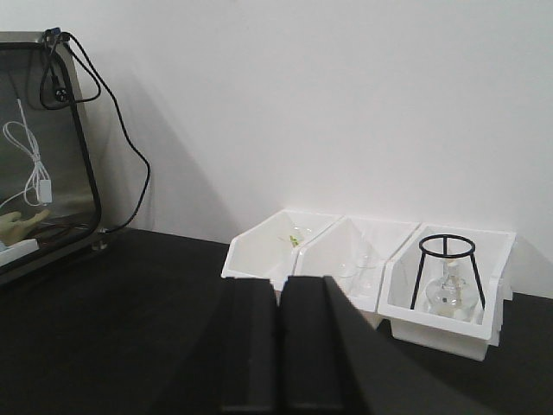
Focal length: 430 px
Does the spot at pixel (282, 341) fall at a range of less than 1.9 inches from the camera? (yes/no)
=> No.
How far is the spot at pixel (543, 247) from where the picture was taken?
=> Approx. 28.0 inches.
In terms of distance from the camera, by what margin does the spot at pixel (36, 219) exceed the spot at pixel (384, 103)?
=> Approx. 11.8 inches.
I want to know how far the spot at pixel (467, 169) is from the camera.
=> Approx. 29.1 inches.
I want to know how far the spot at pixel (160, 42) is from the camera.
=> Approx. 41.1 inches.
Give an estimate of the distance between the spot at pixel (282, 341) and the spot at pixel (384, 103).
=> Approx. 29.4 inches.
